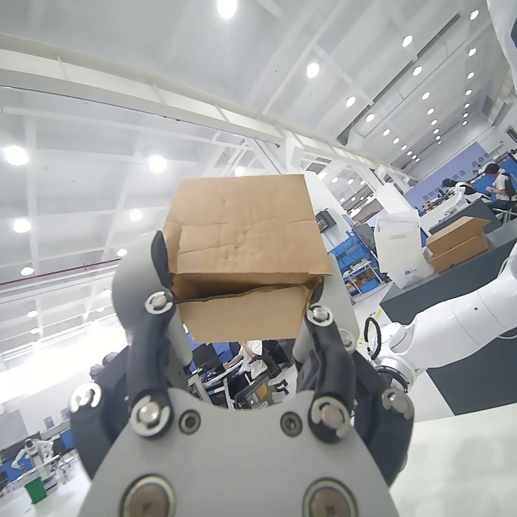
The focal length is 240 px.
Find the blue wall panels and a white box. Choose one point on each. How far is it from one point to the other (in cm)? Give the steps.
Blue wall panels: at (476, 161), depth ~ 588.3 cm
White box: at (401, 254), depth ~ 115.8 cm
Offset in the image plane ~ 598.8 cm
Depth offset = 588.3 - 115.8 = 472.5 cm
Distance = sqrt(offset in the image plane**2 + depth offset**2) = sqrt(598.8**2 + 472.5**2) = 762.8 cm
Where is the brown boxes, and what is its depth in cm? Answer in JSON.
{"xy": [458, 241], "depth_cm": 98.6}
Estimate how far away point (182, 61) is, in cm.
471.9
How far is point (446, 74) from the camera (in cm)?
652.1
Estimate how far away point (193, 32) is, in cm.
437.4
